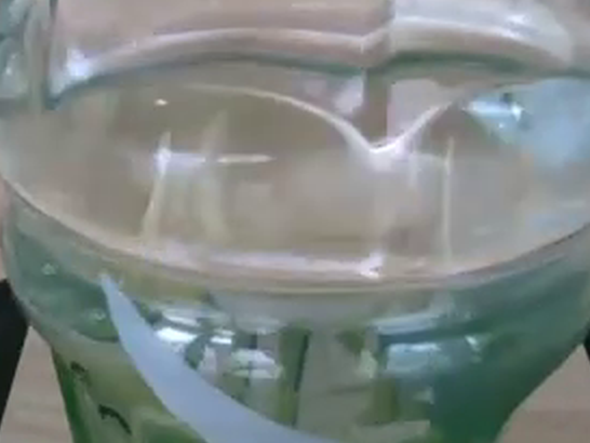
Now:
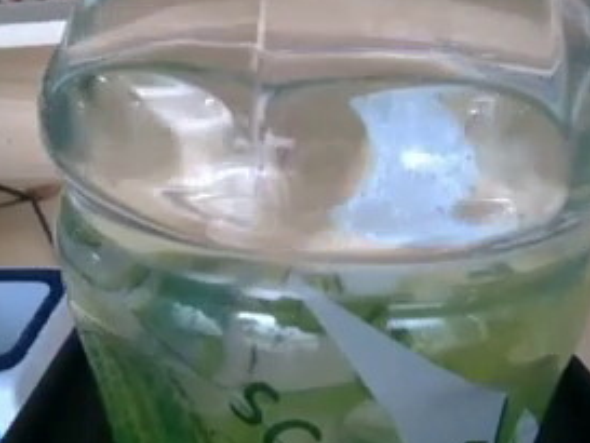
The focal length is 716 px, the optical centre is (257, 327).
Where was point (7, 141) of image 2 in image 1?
out of view
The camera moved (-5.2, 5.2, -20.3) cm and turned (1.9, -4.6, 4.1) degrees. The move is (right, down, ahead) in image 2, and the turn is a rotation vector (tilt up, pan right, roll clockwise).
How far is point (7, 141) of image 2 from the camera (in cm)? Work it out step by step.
In image 1: out of view, so can't triangulate
Depth by eye ≈ 75.2 cm
